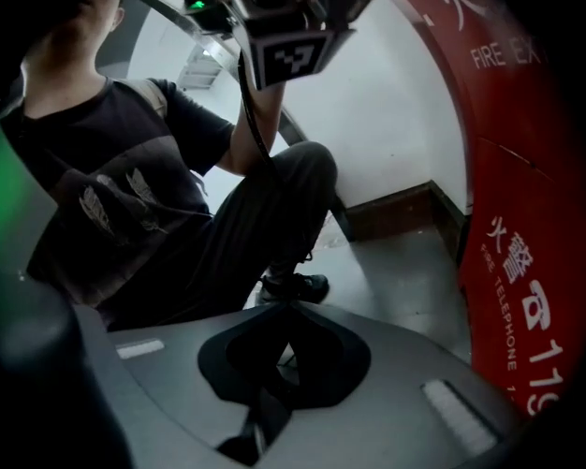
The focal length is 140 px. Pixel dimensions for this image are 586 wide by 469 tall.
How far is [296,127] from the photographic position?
368 millimetres

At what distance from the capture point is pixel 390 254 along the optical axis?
42.1 cm

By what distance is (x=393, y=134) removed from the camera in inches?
11.55

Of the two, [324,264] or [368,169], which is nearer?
[368,169]

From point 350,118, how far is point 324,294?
55.6 cm

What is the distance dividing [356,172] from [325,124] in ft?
0.575

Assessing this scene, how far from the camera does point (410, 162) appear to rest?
0.321 meters

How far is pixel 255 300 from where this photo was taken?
0.487 m

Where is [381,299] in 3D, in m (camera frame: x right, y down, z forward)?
(0.248, 0.181, 0.340)

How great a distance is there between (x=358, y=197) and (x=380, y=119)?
0.252m

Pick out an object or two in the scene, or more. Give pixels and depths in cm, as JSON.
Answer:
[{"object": "white wall", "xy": [387, 118], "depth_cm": 27.3}]

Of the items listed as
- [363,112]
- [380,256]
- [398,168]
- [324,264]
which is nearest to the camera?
[363,112]

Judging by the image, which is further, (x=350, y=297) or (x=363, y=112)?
(x=350, y=297)

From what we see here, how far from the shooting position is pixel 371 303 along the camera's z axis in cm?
34.9

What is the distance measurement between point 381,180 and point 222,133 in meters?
0.454

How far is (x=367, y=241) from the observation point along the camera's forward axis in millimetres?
527

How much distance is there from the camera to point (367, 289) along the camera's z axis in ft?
1.271

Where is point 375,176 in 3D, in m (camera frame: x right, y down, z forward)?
(0.264, -0.184, 0.393)
